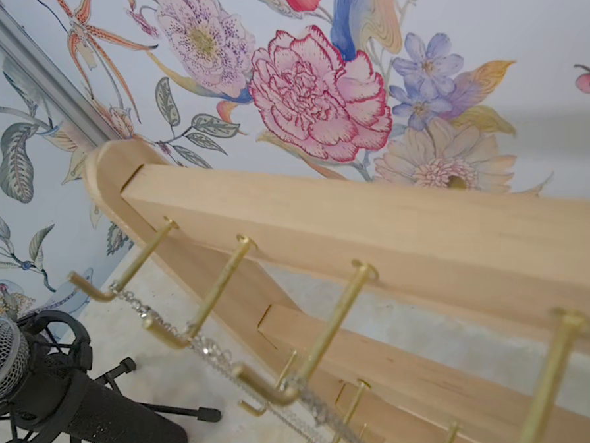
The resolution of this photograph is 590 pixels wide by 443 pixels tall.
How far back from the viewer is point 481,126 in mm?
305

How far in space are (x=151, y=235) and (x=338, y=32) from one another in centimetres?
21.8

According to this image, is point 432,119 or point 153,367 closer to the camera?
point 432,119

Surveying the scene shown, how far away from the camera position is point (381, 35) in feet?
0.985

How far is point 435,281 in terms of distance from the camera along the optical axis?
78 millimetres

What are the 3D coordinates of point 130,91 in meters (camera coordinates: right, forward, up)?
(-0.204, 0.578, 0.150)

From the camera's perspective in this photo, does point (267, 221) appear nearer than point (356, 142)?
Yes

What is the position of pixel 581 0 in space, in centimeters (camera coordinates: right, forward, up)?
(14.4, 21.9, 10.2)

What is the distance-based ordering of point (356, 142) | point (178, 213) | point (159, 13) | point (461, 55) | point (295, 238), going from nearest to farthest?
point (295, 238) < point (178, 213) < point (461, 55) < point (356, 142) < point (159, 13)

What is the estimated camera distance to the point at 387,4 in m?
0.282

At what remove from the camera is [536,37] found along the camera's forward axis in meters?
0.243

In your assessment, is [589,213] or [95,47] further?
[95,47]

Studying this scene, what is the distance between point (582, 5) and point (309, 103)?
21.7 cm

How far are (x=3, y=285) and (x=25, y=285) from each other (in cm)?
2.7

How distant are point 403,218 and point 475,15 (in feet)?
0.720

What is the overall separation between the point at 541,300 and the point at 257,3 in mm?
330

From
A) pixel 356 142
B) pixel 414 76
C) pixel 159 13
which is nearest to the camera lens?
pixel 414 76

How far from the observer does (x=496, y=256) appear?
6.7 cm

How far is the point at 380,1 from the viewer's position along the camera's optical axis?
0.927 feet

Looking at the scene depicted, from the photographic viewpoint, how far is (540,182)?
1.025 feet

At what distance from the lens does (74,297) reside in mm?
716

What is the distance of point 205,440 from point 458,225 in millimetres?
407

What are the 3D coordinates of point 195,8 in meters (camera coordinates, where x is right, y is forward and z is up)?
(-0.082, 0.390, 0.166)
